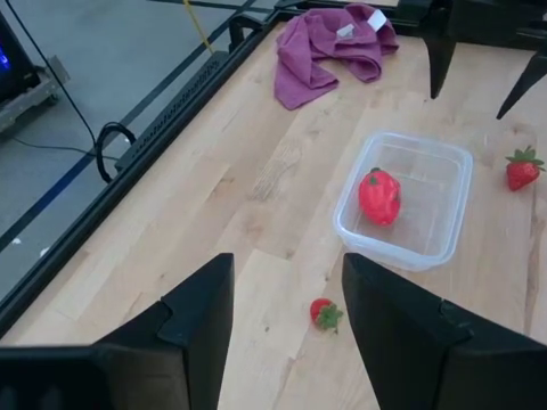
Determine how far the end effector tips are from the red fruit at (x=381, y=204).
approx. 0.318m
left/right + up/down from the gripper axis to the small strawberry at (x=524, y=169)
0.302m right; 0.048m down
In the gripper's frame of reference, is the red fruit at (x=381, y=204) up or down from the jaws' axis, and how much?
0.078m down
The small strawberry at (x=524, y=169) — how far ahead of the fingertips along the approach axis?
approx. 0.324m
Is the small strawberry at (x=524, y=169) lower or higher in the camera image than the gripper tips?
higher
